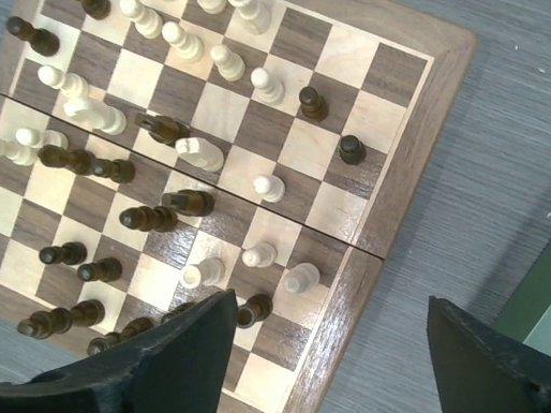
Question: If I pad the canvas so the board at pixel (389, 80) ends up centred, which side needs the extra padding, left or right?
A: left B: right
Answer: B

Question: Coming at the dark brown rook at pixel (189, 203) from the side nearest the gripper: is that from the left or right in the image?
A: right B: left
Answer: A

Question: Gust hitting the dark brown rook on its outward-facing side: would it move right or left in the photo?
A: right B: left
Answer: A

